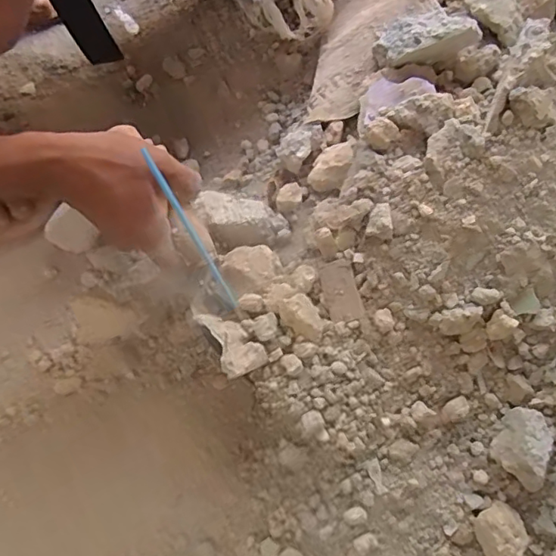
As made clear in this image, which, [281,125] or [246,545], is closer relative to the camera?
[246,545]

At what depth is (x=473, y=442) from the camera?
1.489 ft

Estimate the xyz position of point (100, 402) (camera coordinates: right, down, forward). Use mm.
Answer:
(-150, 104, 508)

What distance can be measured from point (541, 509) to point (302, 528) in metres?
0.193

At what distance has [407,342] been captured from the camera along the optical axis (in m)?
0.430

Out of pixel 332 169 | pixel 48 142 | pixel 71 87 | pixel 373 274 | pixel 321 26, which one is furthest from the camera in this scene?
pixel 71 87

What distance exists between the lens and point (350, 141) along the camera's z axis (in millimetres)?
489

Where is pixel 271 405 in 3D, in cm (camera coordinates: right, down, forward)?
(-0.3, 8.9, 40.9)

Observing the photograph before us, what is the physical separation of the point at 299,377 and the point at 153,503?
0.559 ft

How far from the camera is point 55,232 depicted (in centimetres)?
51.6

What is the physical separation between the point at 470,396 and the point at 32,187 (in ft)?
1.204

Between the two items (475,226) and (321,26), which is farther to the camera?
(321,26)

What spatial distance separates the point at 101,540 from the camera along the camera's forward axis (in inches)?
18.70

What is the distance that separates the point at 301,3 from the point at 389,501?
0.449 m

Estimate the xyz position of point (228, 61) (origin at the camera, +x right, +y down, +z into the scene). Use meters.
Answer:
(-0.056, -0.248, 0.605)

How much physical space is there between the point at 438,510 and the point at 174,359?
0.831ft

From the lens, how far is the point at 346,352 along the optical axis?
419 mm

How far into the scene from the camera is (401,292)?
1.376 ft

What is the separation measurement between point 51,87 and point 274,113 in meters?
0.274

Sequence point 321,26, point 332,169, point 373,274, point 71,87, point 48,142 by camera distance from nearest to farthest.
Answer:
point 48,142 < point 373,274 < point 332,169 < point 321,26 < point 71,87

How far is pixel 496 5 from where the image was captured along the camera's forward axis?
20.03 inches

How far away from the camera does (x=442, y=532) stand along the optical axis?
44.3 centimetres

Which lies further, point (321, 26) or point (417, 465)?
point (321, 26)
